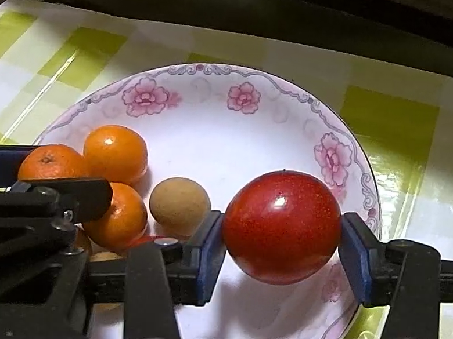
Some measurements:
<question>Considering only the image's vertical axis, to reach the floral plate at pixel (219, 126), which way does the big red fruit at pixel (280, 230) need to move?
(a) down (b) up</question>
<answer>b</answer>
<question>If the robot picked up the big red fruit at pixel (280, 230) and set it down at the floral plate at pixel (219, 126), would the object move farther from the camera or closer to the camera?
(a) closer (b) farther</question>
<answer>b</answer>
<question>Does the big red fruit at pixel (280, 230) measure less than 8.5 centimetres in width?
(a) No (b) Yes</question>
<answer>b</answer>
